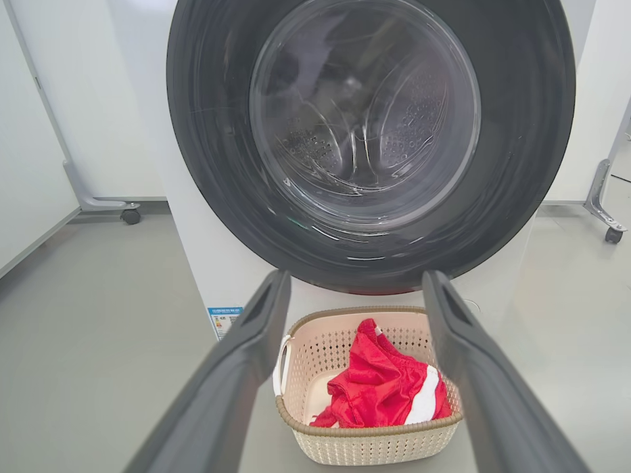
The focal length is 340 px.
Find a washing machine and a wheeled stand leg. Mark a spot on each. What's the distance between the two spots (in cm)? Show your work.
Washing machine: pixel (355, 108), depth ≈ 47.9 cm
Wheeled stand leg: pixel (593, 201), depth ≈ 115.9 cm
Offset in the image plane ≈ 81.5 cm
Depth offset = 115.9 − 47.9 = 68.0 cm
Distance = √(offset in the image plane² + depth offset²) = √(81.5² + 68.0²) = 106.1 cm
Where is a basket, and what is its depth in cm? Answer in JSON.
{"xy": [316, 344], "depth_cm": 59.5}
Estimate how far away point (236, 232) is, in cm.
49.2
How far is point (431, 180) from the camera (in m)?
0.502
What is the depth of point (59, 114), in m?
0.948
